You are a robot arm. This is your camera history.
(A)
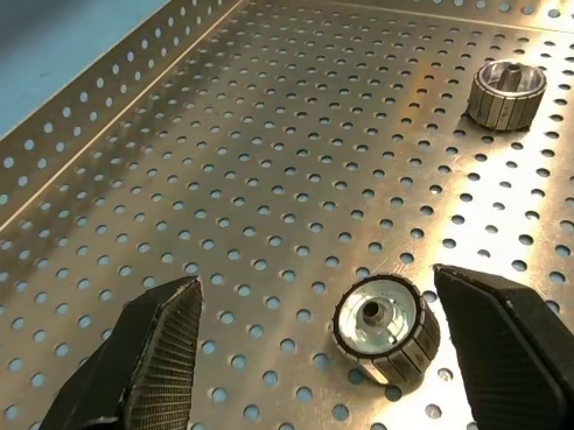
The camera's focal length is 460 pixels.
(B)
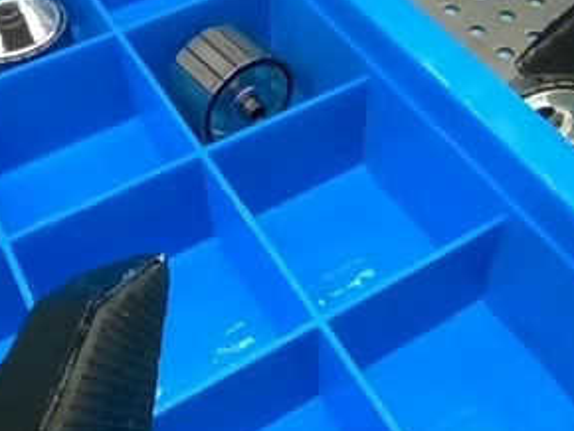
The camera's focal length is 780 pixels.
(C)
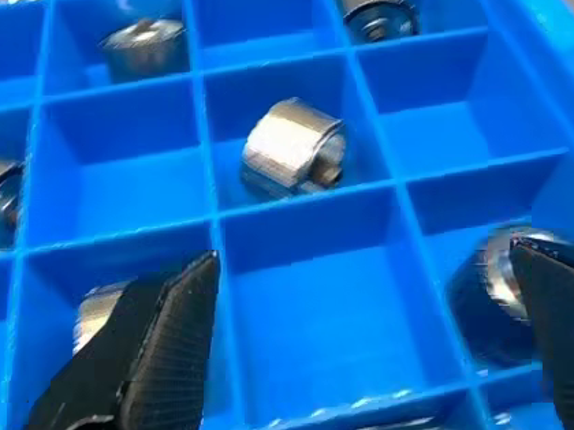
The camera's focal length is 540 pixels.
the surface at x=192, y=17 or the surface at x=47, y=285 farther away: The surface at x=192, y=17
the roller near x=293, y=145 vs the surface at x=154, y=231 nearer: The surface at x=154, y=231
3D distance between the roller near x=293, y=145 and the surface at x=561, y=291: 10 centimeters
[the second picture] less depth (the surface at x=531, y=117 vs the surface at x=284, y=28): The surface at x=531, y=117
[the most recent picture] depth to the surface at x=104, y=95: 17 centimeters
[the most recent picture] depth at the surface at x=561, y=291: 9 centimeters
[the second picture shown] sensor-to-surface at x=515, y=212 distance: 17 centimeters
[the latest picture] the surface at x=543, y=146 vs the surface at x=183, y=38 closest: The surface at x=543, y=146
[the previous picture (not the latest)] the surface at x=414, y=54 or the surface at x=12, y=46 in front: The surface at x=414, y=54
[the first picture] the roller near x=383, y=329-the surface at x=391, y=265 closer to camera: The roller near x=383, y=329
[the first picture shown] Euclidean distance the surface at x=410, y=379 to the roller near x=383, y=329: 3 centimeters
